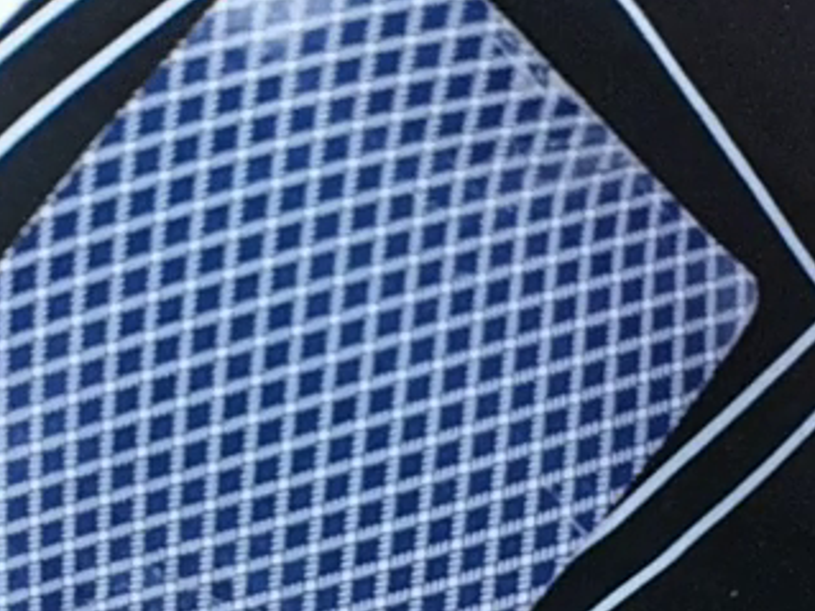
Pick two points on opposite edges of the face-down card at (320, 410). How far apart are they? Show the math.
Physical size ≈ 6.4 cm
Edge pixels: (56, 185), (539, 597)
Size in the image = √((539 − 56)² + (597 − 185)²) = 635 px
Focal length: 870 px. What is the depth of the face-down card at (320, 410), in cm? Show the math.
Distance = focal length × physical size ÷ size in the image = 870 × 6.4 ÷ 635 = 8.8 cm
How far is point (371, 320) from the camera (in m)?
0.083
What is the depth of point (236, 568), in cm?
8.5
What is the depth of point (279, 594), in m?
0.085
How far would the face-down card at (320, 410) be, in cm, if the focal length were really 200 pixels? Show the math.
Distance = focal length × physical size ÷ size in the image = 200 × 6.4 ÷ 635 = 2.0 cm
